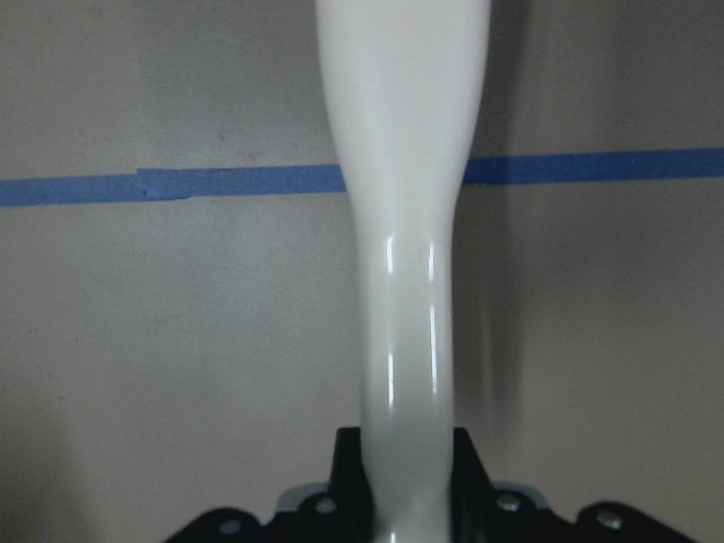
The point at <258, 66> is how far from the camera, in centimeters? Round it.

The camera is 17 centimeters from the point at <258, 66>.

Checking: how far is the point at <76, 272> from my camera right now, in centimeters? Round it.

I'd say 20 centimeters.

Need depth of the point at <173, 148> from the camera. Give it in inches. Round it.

It's about 7 inches away.

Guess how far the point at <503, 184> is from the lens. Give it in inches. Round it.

Its depth is about 7 inches.

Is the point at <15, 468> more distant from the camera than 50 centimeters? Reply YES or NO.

NO.

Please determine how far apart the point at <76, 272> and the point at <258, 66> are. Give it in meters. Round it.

Approximately 0.11 meters.

